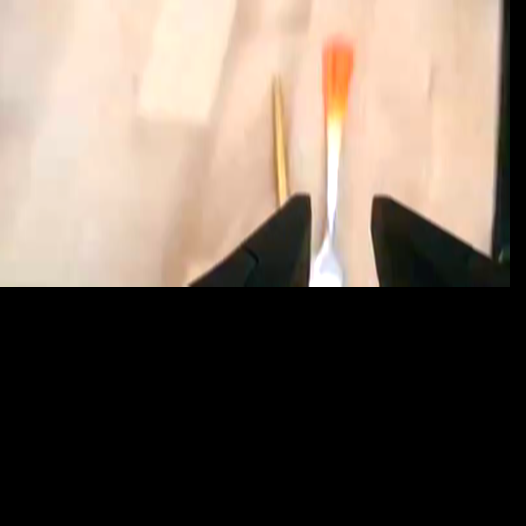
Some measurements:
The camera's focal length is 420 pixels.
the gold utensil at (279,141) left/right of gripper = Left.
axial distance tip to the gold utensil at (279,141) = 159 mm.
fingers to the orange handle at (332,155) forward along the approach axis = 164 mm.
